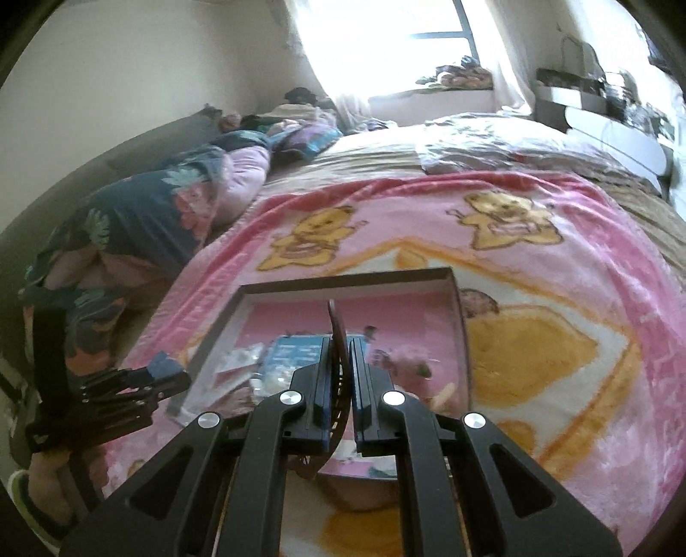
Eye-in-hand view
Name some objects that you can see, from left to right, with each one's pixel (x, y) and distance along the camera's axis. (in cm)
clear plastic bag: [233, 369], 27.9 cm
pink pillow: [246, 169], 82.5 cm
blue book: [292, 352], 29.8 cm

